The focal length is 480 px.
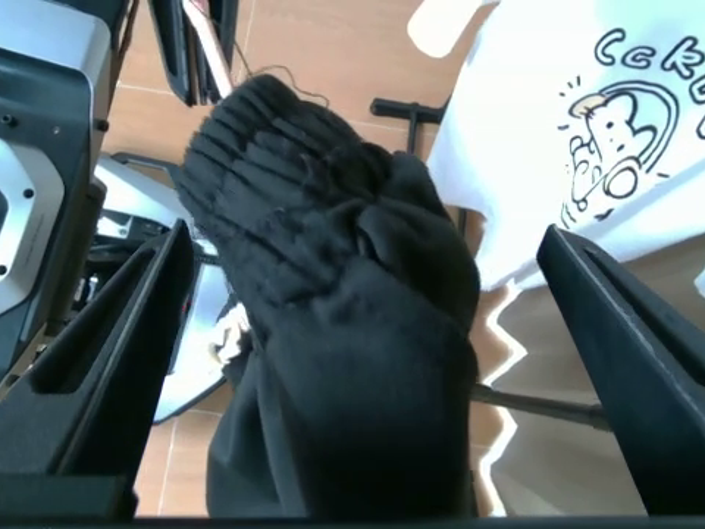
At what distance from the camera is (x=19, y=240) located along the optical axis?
34.3 centimetres

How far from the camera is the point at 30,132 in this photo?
0.38 m

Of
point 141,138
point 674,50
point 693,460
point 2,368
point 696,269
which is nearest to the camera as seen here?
point 693,460

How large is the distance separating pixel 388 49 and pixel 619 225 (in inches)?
39.64

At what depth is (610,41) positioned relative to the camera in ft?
1.66

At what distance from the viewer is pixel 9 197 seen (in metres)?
0.35

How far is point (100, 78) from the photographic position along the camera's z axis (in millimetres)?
387

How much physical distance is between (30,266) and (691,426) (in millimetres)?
403

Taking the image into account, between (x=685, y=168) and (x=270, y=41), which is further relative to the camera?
(x=270, y=41)

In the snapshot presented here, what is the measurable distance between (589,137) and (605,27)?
162 millimetres

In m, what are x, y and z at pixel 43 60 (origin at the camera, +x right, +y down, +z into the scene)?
(-0.245, -0.161, 0.361)

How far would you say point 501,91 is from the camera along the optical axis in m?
0.68

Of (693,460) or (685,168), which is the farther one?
(685,168)

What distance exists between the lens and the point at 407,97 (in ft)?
4.54

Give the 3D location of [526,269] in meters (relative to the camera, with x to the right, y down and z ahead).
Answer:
(0.289, 0.008, 0.805)

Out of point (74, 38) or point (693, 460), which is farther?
point (74, 38)

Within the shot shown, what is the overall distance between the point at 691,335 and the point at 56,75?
445mm

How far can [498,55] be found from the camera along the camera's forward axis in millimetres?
636

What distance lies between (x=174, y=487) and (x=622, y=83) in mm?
1176

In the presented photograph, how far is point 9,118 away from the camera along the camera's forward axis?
0.37 m

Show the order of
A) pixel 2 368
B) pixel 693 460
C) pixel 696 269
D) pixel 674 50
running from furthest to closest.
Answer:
1. pixel 696 269
2. pixel 674 50
3. pixel 2 368
4. pixel 693 460

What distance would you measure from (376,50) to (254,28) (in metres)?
0.36

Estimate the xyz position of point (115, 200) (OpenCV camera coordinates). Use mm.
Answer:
(-499, -135, 971)
